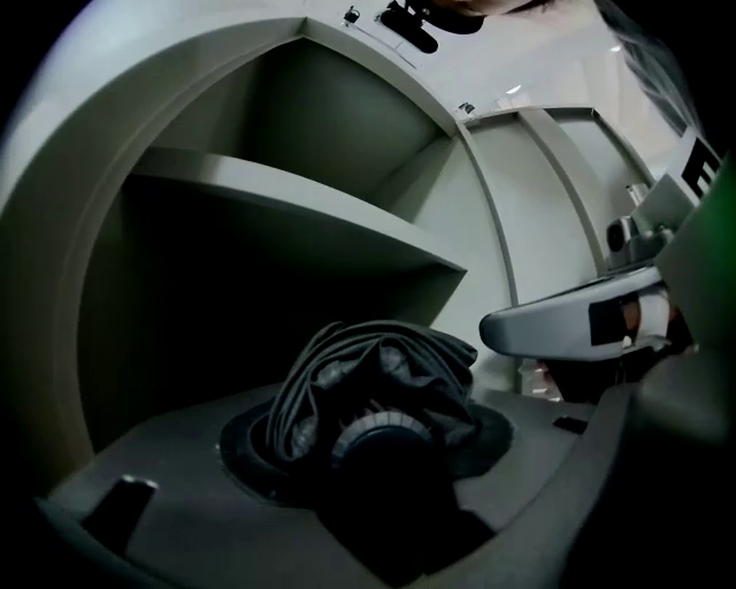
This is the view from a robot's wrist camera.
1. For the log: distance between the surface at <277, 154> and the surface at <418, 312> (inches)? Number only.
14.8
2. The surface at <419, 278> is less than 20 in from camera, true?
Yes
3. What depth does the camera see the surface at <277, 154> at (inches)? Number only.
9.8
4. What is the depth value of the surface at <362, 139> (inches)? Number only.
9.5
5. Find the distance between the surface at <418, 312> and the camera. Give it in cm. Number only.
24.9
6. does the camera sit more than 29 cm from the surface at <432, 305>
No
